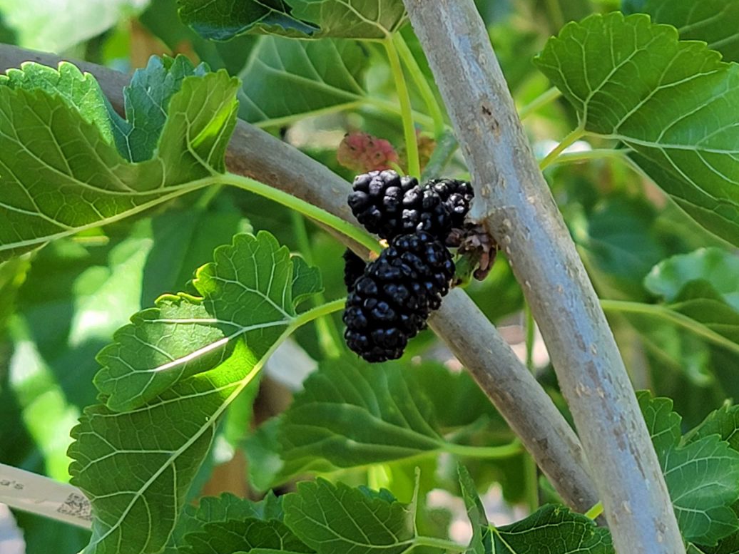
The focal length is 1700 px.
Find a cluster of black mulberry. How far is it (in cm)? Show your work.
Location: (404, 259)
Edge pixels: (372, 361), (420, 185)
Size in pixels = sqrt((420 - 372)**2 + (361 - 185)**2) = 182 px
Physical size ~ 3.1 cm
Depth = focal length * physical size / size in pixels = 1700 * 3.1 / 182 = 29.0 cm
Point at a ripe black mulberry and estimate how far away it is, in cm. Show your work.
Location: (396, 296)
Edge pixels: (357, 353), (436, 240)
Size in pixels = sqrt((436 - 357)**2 + (353 - 240)**2) = 138 px
Physical size ~ 2.3 cm
Depth = focal length * physical size / size in pixels = 1700 * 2.3 / 138 = 28.3 cm
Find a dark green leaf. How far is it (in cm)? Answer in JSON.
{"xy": [180, 392], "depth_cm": 30.1}
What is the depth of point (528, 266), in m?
0.28
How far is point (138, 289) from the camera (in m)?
0.43
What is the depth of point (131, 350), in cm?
29.3
